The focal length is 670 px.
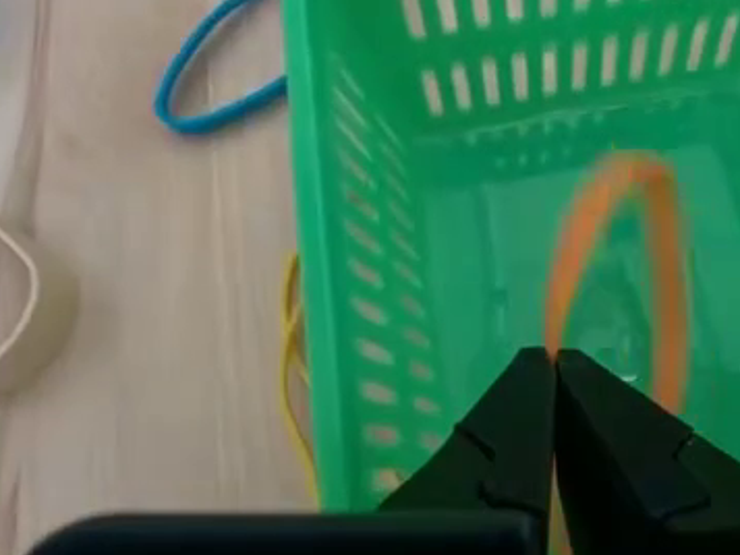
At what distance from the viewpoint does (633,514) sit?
0.203ft

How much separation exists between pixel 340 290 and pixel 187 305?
75 mm

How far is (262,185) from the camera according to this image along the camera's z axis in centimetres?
17.8

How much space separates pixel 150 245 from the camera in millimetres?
180

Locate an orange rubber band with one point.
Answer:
(633, 195)

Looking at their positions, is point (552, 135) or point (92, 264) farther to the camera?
point (92, 264)

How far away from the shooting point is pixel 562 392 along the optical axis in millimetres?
86

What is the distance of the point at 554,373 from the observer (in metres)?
0.091

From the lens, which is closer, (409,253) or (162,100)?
(409,253)

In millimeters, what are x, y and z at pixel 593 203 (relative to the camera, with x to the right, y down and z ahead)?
(54, -18, 154)

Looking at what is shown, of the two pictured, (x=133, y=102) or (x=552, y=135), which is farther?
(x=133, y=102)

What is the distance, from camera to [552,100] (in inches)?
6.24

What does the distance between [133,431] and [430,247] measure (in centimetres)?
8.1

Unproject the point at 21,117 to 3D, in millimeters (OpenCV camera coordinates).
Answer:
(-95, -45, 202)

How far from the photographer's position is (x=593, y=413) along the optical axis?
7.7cm

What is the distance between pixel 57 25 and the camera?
0.685 feet

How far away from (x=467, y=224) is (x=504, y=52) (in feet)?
0.134

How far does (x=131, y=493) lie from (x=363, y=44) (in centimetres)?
11.3
